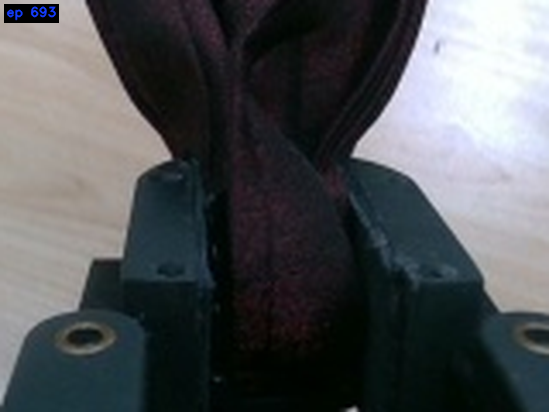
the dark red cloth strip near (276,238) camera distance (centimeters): 9.0
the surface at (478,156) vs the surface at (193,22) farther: surface at (478,156)
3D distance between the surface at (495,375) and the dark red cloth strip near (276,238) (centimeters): 3.1
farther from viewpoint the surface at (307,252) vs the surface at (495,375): surface at (307,252)
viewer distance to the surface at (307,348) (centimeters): 8.9
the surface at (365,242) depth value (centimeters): 9.0
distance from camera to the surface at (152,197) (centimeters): 9.2
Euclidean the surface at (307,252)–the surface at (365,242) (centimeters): 0.7
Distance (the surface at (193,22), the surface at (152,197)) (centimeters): 2.3
